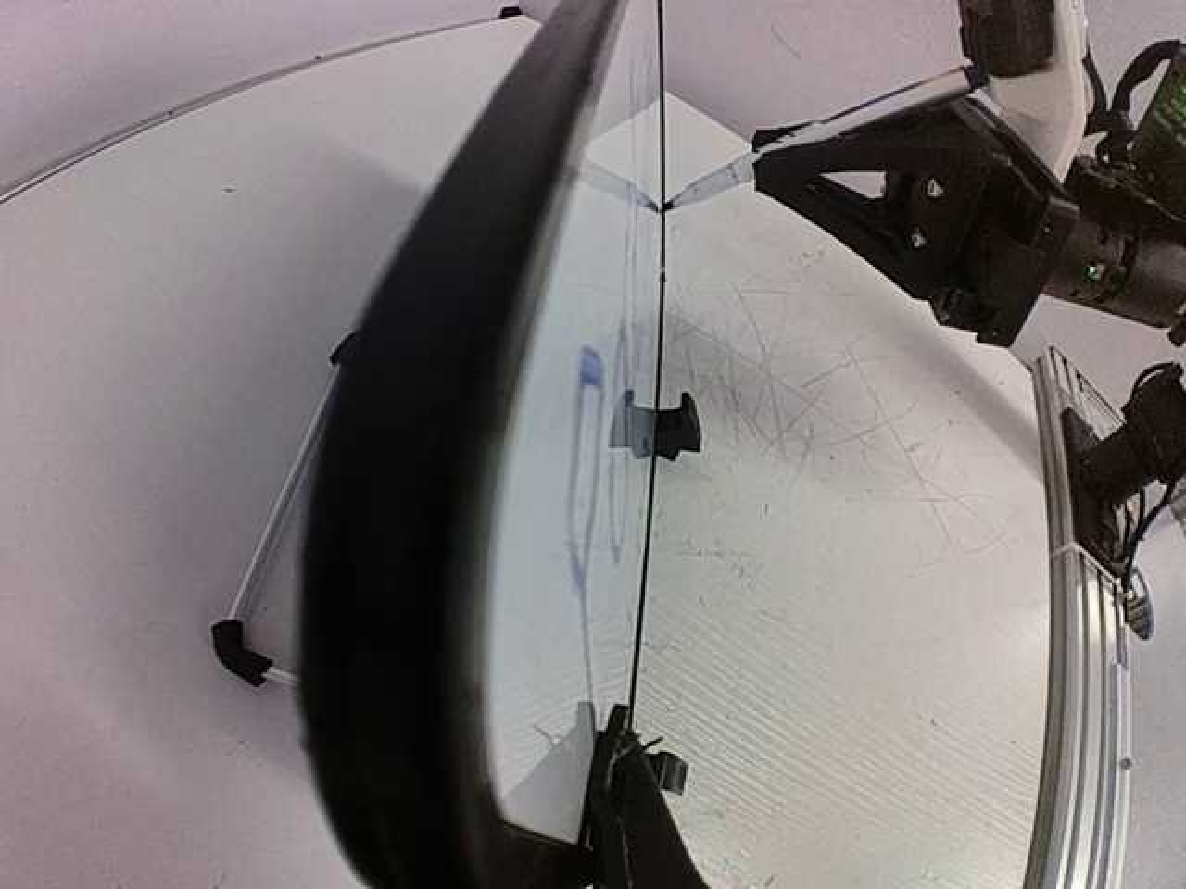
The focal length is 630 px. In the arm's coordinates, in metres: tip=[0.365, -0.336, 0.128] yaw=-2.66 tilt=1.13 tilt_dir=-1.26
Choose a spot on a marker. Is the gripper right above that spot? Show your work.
Marker: pixel (946, 87)
Where the gripper would land: (453, 799)
Offset right in the picture: about 0.107 m
Offset up in the picture: about 0.185 m
Picture right, in the arm's axes = (cos(yaw), sin(yaw)) = (cos(-2.66), sin(-2.66)) = (-0.886, -0.463)
Picture up, in the arm's axes = (-sin(yaw), cos(yaw)) = (0.463, -0.886)
Move = offset right * picture right + offset up * picture up = 0.107 * (-0.886, -0.463) + 0.185 * (0.463, -0.886) = (-0.009, -0.213) m
New position = tip + move = (0.365, -0.336) + (-0.009, -0.213) = (0.356, -0.549) m
Distance to move = sqrt((-0.009)^2 + (-0.213)^2) = 0.213 m
Lined up (within 0.02 m)? 0.213 >= 0.02, so no
